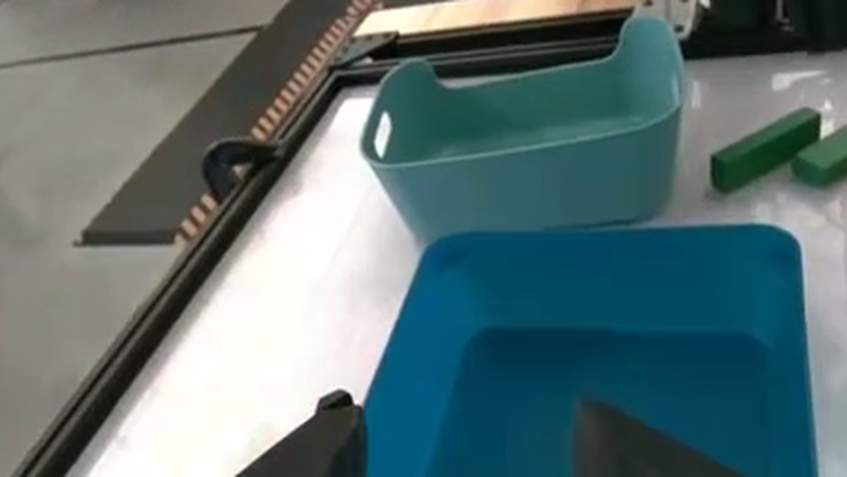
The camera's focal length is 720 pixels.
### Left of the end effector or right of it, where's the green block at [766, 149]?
Right

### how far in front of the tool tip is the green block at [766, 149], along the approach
36.8 cm

